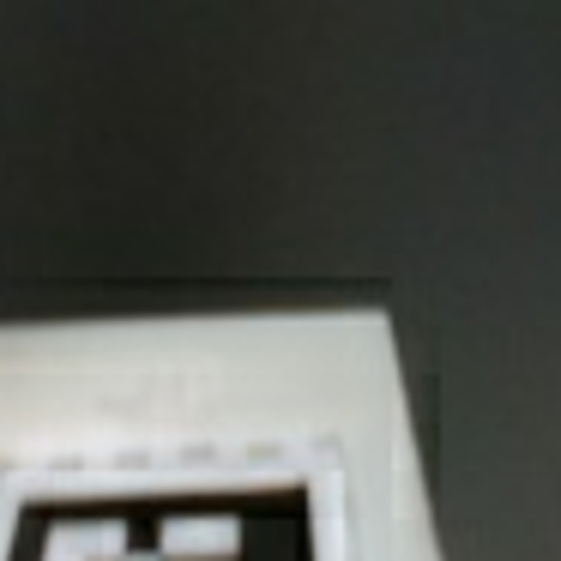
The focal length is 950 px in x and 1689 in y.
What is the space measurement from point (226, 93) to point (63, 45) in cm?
2.3

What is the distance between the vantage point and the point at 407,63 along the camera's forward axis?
136mm

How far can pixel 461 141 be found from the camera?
13.8cm

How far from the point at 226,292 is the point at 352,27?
2.9 centimetres

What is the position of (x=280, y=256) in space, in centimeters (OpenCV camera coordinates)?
(0.0, -0.2, 14.1)

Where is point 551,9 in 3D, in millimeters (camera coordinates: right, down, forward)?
(38, -21, 135)

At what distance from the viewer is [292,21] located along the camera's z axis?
13.4 centimetres

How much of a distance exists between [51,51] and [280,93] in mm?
33

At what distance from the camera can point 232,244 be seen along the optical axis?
0.140 meters

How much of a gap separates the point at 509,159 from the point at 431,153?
11 mm

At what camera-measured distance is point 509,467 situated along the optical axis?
148 millimetres

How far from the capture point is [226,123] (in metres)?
0.137

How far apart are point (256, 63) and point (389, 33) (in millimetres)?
19

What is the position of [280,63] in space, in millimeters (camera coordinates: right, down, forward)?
(0, -17, 135)

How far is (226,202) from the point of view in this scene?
0.455ft

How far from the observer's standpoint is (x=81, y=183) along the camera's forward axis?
138 millimetres

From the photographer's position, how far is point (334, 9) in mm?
134
